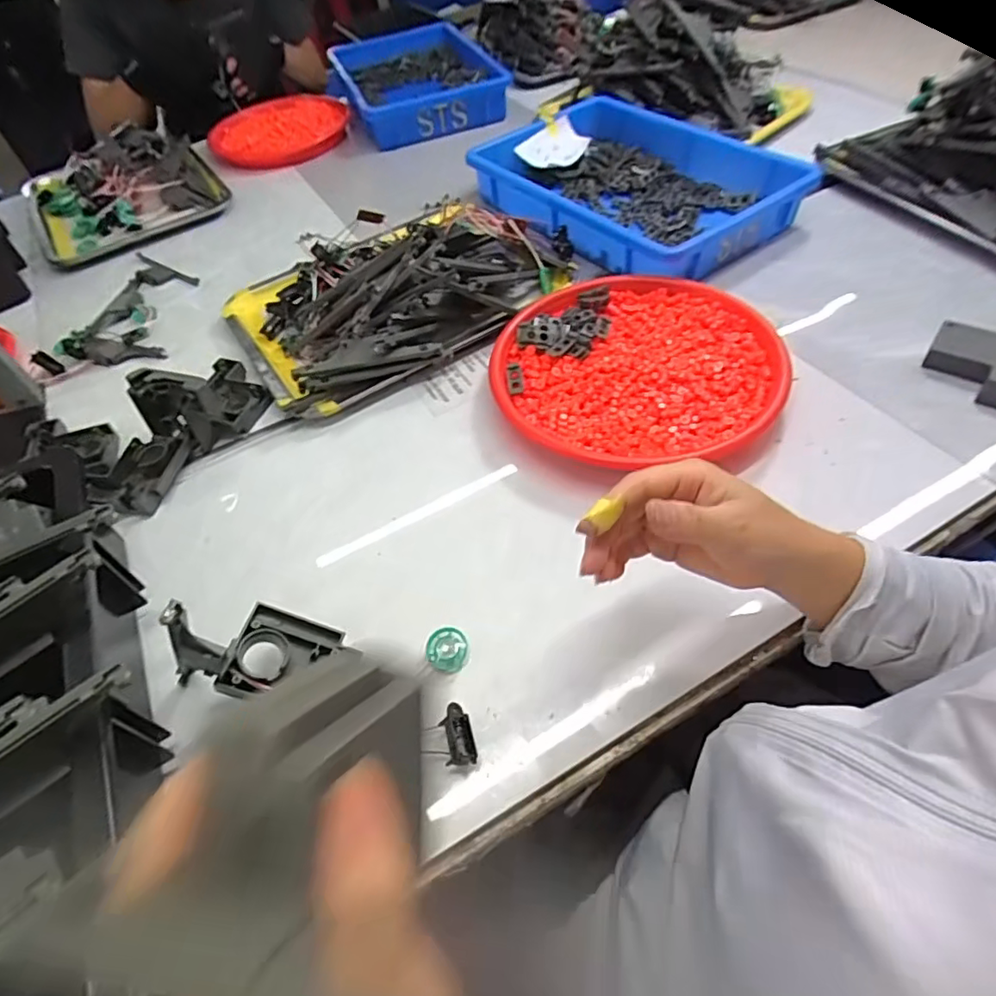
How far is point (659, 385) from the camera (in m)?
0.514
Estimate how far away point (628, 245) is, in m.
0.688
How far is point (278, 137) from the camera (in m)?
0.958
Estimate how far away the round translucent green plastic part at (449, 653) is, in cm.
39.5
